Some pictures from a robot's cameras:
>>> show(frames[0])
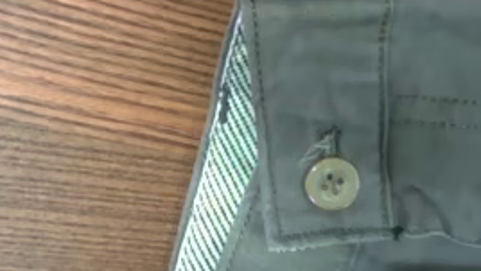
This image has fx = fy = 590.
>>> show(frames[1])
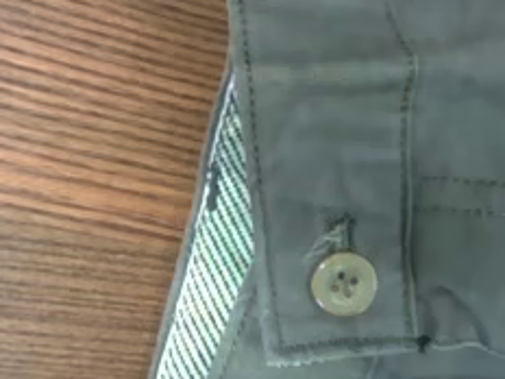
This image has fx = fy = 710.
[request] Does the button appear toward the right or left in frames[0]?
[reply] Right.
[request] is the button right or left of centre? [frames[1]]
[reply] Right.
